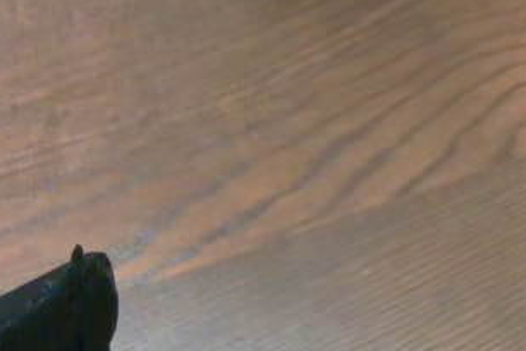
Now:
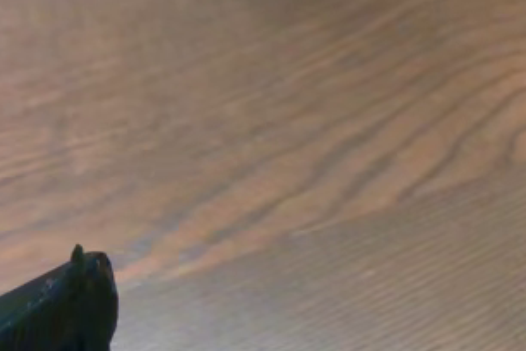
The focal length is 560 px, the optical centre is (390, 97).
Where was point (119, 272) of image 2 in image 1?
[116, 272]
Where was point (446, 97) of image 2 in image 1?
[443, 92]
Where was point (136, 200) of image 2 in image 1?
[128, 198]
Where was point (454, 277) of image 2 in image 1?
[452, 275]
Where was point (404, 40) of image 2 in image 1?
[401, 34]
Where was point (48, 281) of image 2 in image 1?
on the gripper
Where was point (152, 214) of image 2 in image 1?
[144, 212]
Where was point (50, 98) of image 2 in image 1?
[39, 95]
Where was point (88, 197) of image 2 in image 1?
[79, 195]
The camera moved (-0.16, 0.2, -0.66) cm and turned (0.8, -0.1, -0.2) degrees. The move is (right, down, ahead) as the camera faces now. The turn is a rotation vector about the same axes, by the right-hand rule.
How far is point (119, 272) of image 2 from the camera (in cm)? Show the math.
In image 1: (116, 272)
Lens distortion: small
With the camera's turn undone = (116, 272) rotated by (-0.8, 0.1, 0.2) degrees = (115, 280)
Parallax in y = 280 - 272 = 8 px, too small to triangulate
Depth by eye ≈ 30.2 cm
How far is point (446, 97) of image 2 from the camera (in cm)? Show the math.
In image 1: (443, 92)
Lens distortion: small
With the camera's turn undone = (443, 92) rotated by (-0.8, 0.1, 0.2) degrees = (444, 100)
Parallax in y = 100 - 97 = 3 px, too small to triangulate
Depth by eye ≈ 36.2 cm
